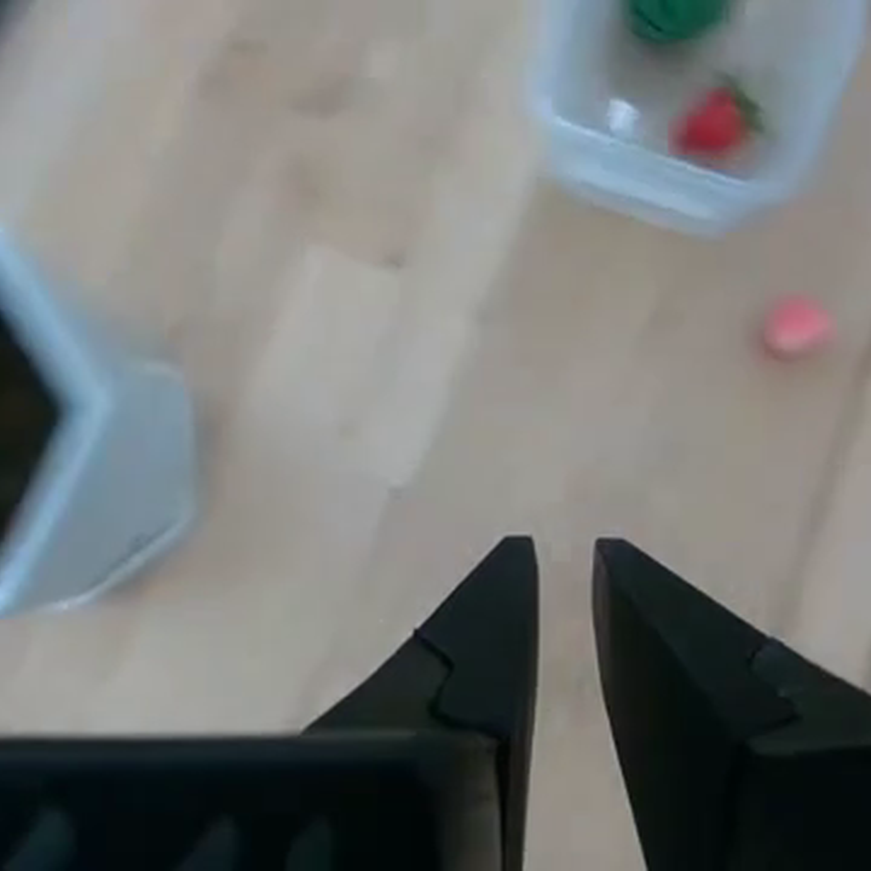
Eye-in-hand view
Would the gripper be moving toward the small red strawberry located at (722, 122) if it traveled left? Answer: no
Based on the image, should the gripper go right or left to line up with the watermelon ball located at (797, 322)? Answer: right
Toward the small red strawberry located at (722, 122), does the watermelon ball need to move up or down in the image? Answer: up
